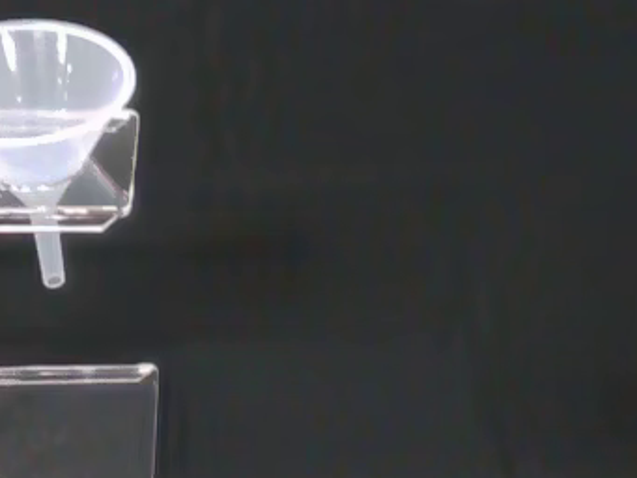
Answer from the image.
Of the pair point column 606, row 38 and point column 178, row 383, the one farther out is point column 606, row 38.
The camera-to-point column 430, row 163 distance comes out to 819 mm.
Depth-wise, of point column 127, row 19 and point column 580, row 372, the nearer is point column 580, row 372.
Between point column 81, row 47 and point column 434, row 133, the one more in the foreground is point column 81, row 47.
